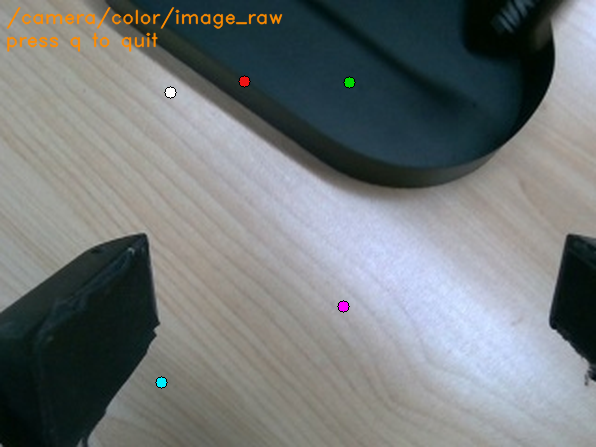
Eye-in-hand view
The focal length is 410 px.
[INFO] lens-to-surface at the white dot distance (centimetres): 23
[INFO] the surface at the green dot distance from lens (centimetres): 24
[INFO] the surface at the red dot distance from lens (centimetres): 21
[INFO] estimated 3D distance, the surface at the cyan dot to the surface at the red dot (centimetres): 16
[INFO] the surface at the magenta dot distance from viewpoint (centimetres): 20
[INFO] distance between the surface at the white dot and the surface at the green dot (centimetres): 10
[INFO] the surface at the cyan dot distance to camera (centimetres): 19
